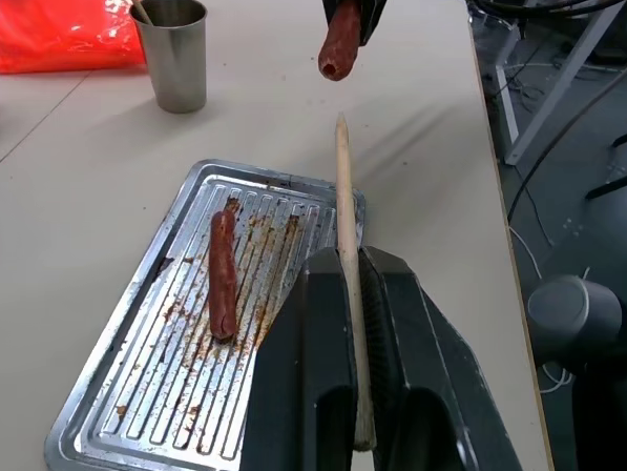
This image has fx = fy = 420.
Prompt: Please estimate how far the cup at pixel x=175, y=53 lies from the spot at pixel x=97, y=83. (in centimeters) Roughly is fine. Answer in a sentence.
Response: I get 13 centimetres.

